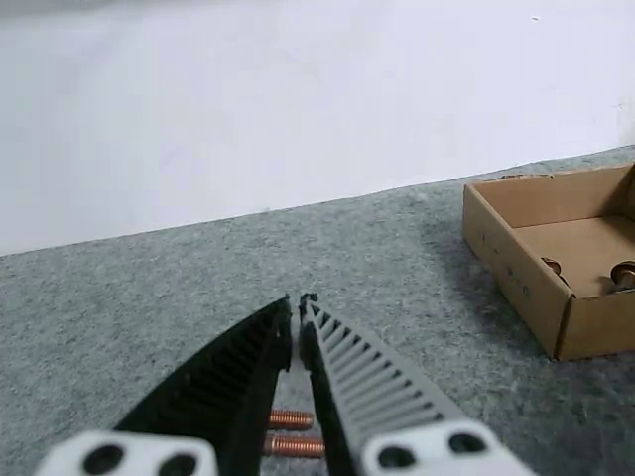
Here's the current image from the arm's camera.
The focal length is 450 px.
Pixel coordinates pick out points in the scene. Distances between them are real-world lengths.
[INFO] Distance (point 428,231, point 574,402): 202 millimetres
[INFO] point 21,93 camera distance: 405 millimetres
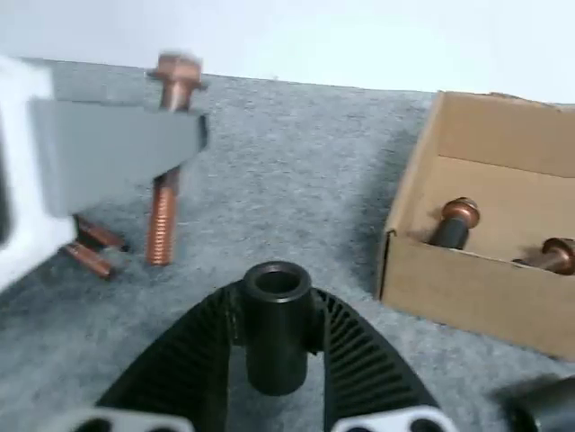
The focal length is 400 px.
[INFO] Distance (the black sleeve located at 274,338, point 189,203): 185 millimetres
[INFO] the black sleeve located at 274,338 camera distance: 108 millimetres
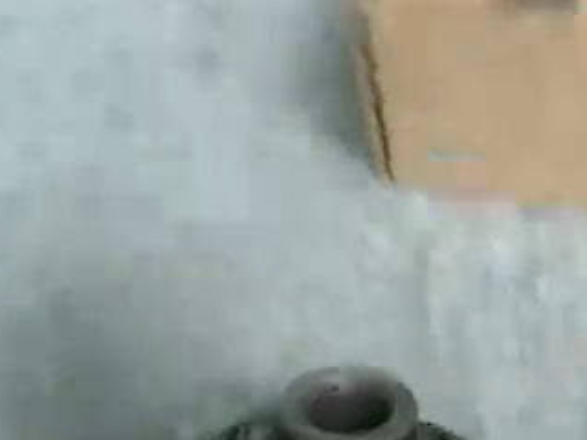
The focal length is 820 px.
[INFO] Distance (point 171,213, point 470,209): 69 millimetres
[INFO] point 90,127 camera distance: 219 millimetres
